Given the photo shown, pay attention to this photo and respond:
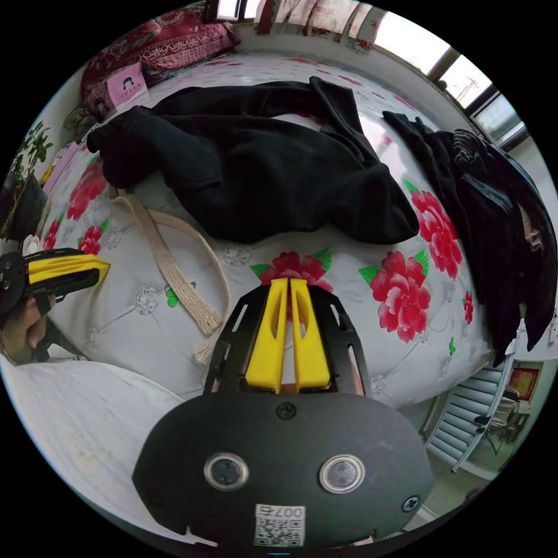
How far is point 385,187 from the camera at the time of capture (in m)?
0.166

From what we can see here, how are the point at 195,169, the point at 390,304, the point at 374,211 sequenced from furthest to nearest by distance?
the point at 390,304
the point at 374,211
the point at 195,169

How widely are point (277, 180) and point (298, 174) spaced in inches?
1.09

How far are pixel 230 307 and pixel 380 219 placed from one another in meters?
0.214

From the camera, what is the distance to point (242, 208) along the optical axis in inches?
6.54

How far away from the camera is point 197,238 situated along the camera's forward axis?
0.175 meters

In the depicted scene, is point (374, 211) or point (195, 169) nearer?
point (195, 169)

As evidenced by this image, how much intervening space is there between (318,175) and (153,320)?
0.262 m

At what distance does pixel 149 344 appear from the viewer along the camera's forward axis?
0.155m

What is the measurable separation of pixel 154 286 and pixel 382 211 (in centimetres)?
30.4

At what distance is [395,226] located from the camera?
18.1cm

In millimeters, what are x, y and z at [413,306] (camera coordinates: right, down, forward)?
(221, 31, 211)

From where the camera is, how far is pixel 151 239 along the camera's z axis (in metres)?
0.175

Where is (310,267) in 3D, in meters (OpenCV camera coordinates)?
(0.039, -0.024, 0.197)

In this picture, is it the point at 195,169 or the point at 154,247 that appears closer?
the point at 195,169

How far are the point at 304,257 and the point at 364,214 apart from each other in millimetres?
94

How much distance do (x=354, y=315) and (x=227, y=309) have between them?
0.155 m

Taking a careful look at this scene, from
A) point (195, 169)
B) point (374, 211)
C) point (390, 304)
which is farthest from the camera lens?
point (390, 304)

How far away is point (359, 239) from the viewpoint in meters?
0.191

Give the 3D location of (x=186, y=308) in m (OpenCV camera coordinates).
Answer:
(-0.104, 0.024, 0.167)

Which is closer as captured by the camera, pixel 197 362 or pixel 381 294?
pixel 197 362

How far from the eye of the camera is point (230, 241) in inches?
7.46

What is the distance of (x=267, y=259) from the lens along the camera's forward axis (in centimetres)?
19.2
